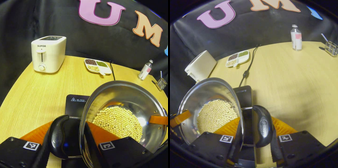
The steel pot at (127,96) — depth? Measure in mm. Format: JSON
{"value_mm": 211}
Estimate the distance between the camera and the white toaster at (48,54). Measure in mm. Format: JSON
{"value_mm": 289}
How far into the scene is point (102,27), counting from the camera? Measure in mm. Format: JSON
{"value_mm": 440}
